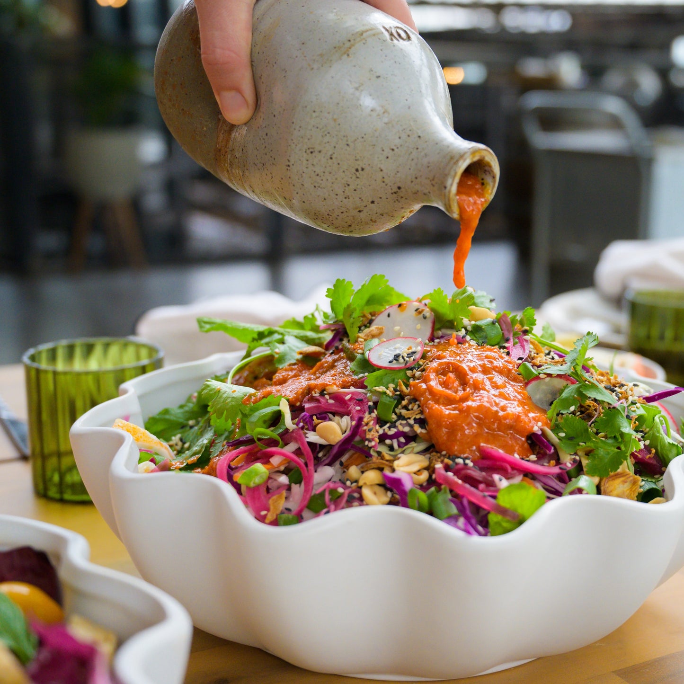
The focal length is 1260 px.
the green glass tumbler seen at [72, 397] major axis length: 0.093 meters.
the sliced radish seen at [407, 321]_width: 0.029 meters.
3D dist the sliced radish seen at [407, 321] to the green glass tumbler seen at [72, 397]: 0.197 meters.
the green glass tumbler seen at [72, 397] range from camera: 0.691 meters.
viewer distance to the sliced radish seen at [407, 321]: 0.622 meters.
